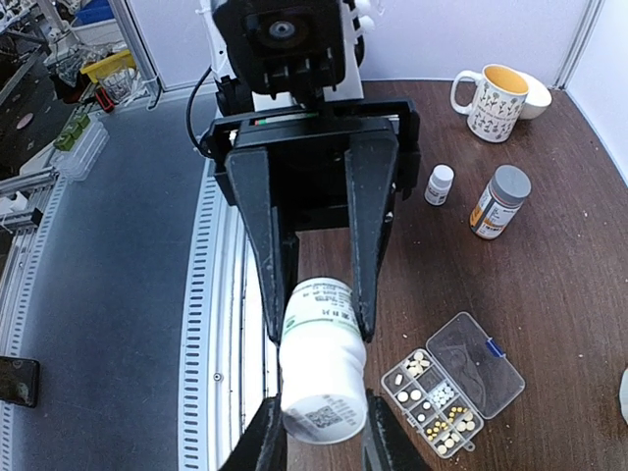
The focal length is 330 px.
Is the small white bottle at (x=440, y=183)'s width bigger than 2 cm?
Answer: yes
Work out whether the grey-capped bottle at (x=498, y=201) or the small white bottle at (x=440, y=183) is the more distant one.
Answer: the small white bottle
